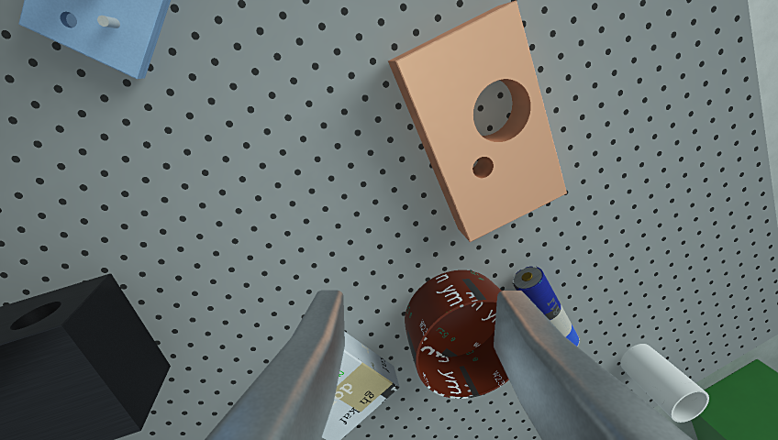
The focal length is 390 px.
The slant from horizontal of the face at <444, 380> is 88°.
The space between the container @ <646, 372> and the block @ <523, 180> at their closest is 17.5 centimetres.
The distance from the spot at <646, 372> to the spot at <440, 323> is 17.1 centimetres.
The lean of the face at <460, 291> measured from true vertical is 2°.
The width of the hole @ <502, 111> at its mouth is 3.2 centimetres.
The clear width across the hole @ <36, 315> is 2.1 centimetres.
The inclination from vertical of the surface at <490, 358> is 3°.
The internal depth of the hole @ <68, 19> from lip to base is 0.5 centimetres.
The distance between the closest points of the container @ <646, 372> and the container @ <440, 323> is 12.4 centimetres.
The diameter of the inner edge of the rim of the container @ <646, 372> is 2.7 centimetres.
